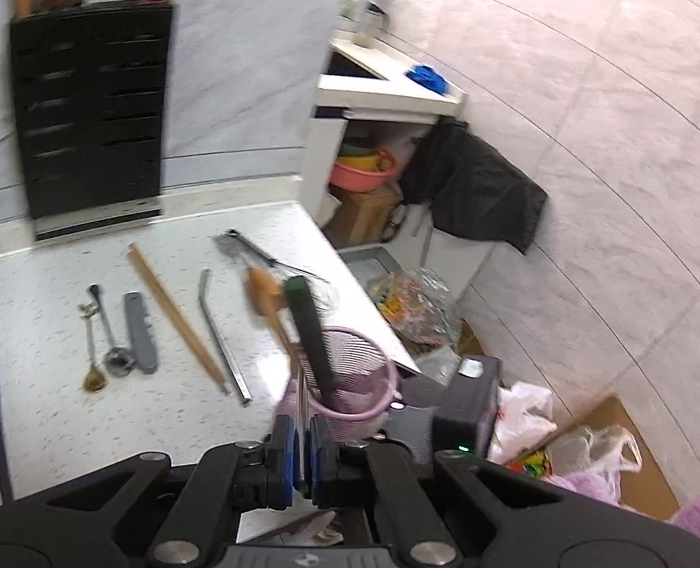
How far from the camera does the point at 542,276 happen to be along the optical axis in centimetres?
123.2

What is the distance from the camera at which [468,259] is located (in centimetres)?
143.5

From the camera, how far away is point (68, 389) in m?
0.336

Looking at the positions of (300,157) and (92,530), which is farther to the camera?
(300,157)

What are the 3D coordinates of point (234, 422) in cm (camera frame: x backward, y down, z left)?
(-37.2, 12.5, 10.4)

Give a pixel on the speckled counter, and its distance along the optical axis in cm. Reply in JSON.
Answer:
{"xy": [41, 399], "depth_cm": 31.8}

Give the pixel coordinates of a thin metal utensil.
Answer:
[300,399]

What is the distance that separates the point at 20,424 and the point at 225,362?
0.212m

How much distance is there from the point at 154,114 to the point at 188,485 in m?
0.406

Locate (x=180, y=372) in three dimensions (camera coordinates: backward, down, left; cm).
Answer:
(-39.0, 8.4, 16.1)

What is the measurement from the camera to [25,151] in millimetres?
321

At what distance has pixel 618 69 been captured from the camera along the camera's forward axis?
34.44 inches

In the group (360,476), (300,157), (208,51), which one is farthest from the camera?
(300,157)

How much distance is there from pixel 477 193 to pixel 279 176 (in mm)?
886

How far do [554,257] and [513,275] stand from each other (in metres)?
0.168

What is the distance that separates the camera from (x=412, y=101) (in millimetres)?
1238

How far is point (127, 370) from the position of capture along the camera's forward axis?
1.205 feet

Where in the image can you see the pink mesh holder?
(357, 393)

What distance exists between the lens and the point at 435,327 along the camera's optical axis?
4.552 feet

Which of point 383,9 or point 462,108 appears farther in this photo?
point 383,9
